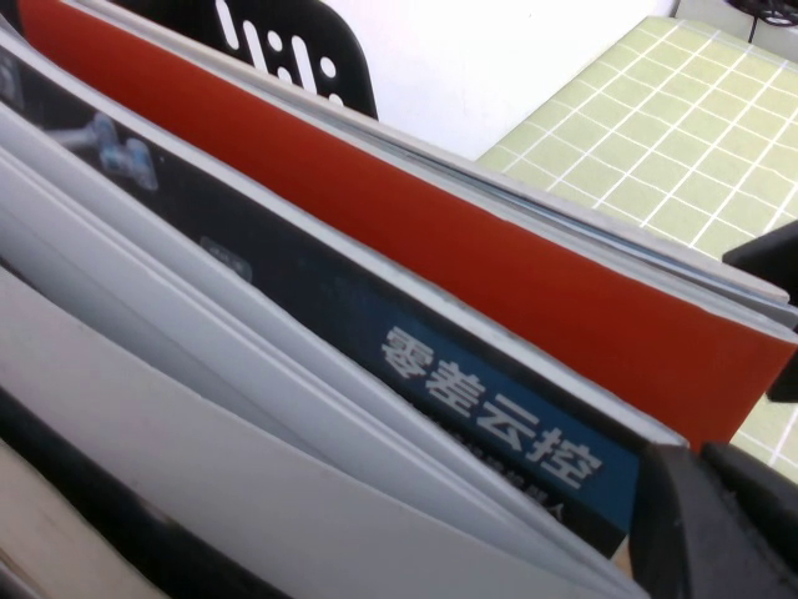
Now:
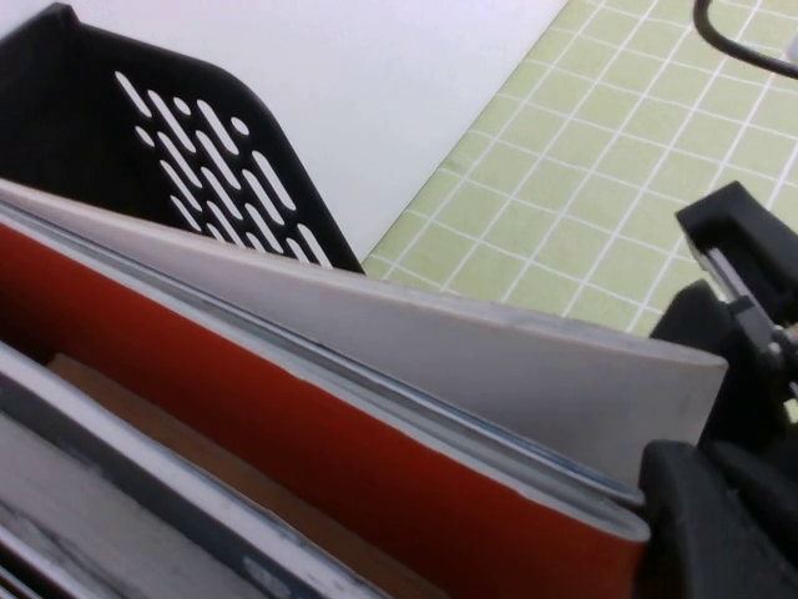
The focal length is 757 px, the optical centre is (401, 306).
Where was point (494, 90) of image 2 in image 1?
[492, 142]
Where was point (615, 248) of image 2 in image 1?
hidden
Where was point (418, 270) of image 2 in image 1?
hidden
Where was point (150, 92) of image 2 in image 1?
[245, 22]
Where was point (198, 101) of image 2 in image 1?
[294, 37]
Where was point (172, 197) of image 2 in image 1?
hidden
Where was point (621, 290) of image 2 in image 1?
hidden
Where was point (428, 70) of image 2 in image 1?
[446, 103]
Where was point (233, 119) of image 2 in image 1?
[324, 59]
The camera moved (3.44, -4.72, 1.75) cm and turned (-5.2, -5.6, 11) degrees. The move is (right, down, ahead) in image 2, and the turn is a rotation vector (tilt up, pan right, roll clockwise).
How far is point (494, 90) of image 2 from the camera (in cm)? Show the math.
Same point in image 1: (492, 142)
Lens distortion: small
Corrected for the turn = (492, 142) rotated by (5.2, 5.6, -11) degrees = (530, 43)
Parallax in y = 43 - 90 = -47 px
Pixels from centre = 43 - 306 = -263 px
Depth = (focal length * move down - pixels from centre * move ahead) / parallax = (757 * (-4.72) - (-263) * 1.75) / (-47) = (-3573.04 - (-460.25)) / (-47) = -3112.79 / (-47) = 66.2 cm
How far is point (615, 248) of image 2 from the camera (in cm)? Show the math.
Same point in image 1: hidden, so can't triangulate
Depth ≈ 56.5 cm
